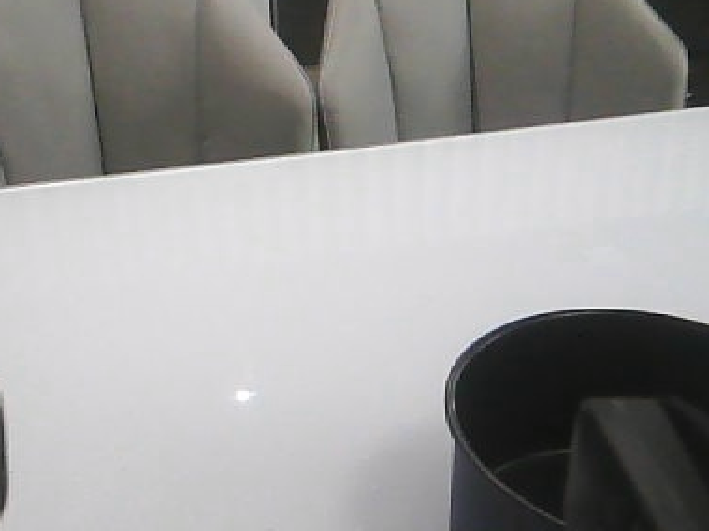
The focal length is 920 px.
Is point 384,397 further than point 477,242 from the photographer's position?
No

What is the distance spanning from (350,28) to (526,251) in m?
0.506

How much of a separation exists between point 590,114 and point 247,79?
0.459 m

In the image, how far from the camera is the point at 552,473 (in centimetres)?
49.2

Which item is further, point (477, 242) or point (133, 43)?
point (133, 43)

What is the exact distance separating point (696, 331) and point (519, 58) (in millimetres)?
823

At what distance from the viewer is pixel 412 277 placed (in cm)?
69.4

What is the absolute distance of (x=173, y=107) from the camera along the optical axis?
1.109 meters

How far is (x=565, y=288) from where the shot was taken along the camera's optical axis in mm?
681

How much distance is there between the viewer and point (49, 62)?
106.5cm

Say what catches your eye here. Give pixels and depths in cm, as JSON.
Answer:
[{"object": "pot", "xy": [668, 371], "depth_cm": 47.9}]

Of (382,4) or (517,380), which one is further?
(382,4)

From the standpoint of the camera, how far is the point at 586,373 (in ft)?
1.610

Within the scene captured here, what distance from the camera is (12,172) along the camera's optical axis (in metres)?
1.058

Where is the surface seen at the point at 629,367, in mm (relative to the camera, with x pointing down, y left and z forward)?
(52, -140, 487)

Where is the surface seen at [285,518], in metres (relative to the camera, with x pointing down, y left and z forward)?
(0.128, 0.035, 0.469)

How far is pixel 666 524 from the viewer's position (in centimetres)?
9.2

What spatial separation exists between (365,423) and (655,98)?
31.69 inches
